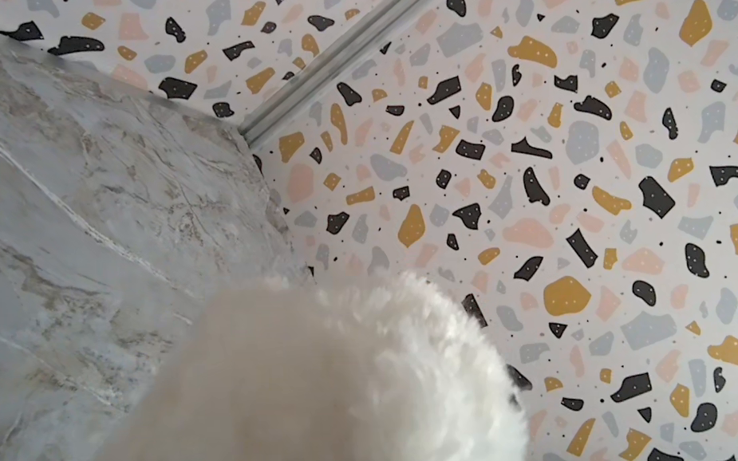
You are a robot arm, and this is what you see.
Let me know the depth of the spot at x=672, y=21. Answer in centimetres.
74.0 centimetres
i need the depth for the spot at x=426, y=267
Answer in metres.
0.836 metres
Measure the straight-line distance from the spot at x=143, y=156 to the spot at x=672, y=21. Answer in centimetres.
73.0 centimetres
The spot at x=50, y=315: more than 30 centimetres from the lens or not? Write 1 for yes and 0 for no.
1
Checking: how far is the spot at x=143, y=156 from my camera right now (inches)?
24.9 inches
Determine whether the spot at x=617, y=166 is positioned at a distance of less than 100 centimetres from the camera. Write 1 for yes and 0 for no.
1
